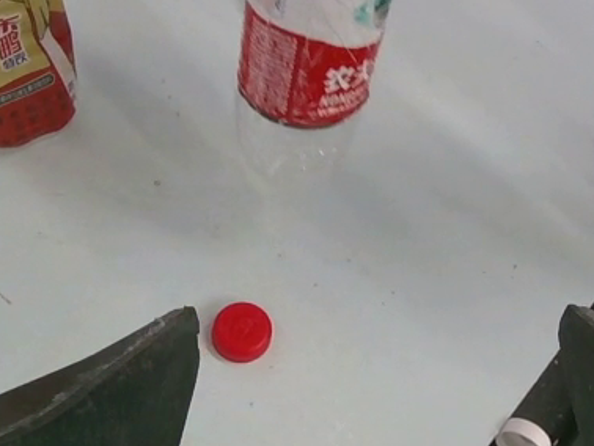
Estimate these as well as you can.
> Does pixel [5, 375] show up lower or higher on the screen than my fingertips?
Lower
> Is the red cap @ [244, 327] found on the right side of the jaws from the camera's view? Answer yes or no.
No
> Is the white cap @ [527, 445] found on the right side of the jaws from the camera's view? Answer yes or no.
Yes
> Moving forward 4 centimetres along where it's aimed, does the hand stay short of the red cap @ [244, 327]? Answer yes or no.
Yes
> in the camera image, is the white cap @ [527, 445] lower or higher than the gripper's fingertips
Lower
